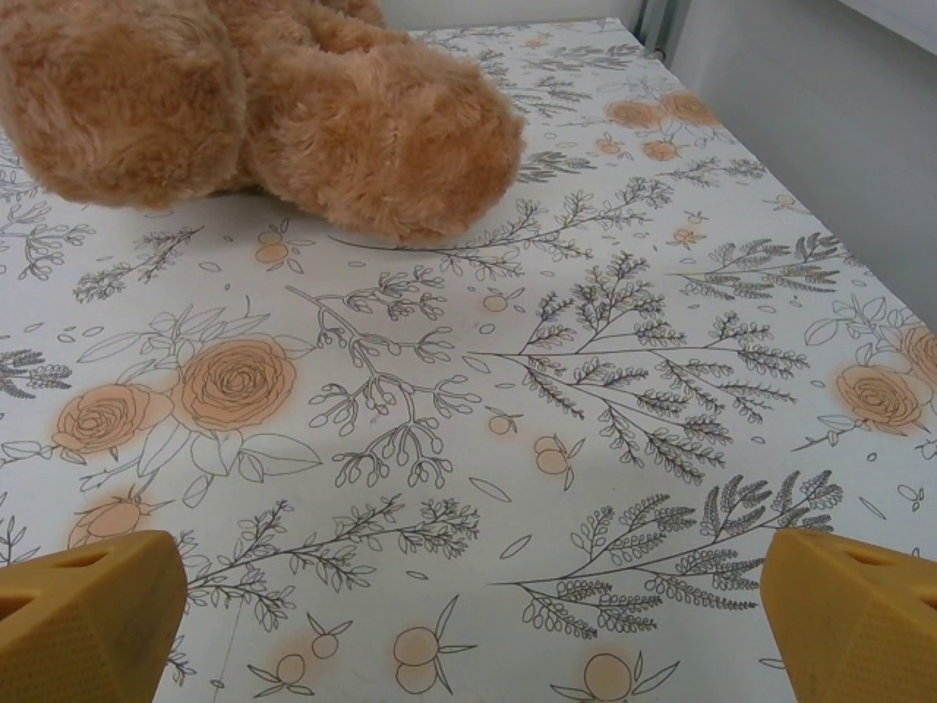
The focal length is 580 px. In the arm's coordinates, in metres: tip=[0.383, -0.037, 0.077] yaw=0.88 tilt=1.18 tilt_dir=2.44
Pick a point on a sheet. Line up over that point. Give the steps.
Sheet: at (495, 465)
Where the gripper would land: (466, 661)
Error right in the image ≈ 0.009 m
Error up in the image ≈ 0.055 m
Image right, in the arm's axes = (cos(yaw), sin(yaw)) = (cos(0.88), sin(0.88)) = (0.637, 0.771)
Image up, in the arm's axes = (-sin(yaw), cos(yaw)) = (-0.771, 0.637)
Move = error right × image right + error up × image up = 0.009 × (0.637, 0.771) + 0.055 × (-0.771, 0.637) = (-0.037, 0.042) m
Goal = tip + move = (0.383, -0.037) + (-0.037, 0.042) = (0.346, 0.005) m
Distance to move = √((-0.037)² + 0.042²) = 0.056 m
Lined up to begin with (within 0.02 m)? 0.056 ≥ 0.02, so no
